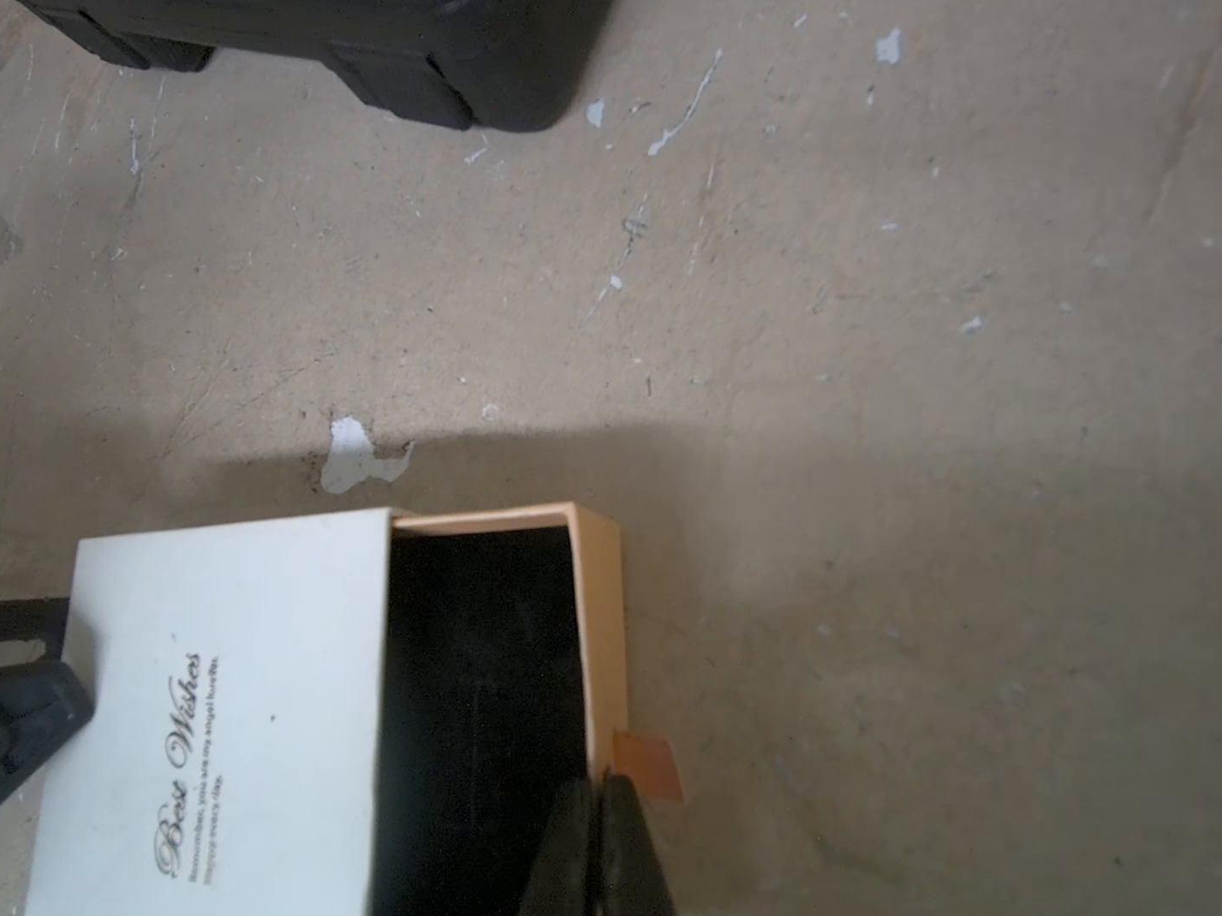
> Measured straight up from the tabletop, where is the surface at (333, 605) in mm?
35
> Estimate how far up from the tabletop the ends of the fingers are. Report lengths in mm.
30
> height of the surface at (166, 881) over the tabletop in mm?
35
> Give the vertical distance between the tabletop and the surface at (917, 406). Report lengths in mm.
0
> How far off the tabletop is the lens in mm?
128
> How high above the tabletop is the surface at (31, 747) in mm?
44
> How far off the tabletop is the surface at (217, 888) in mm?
35
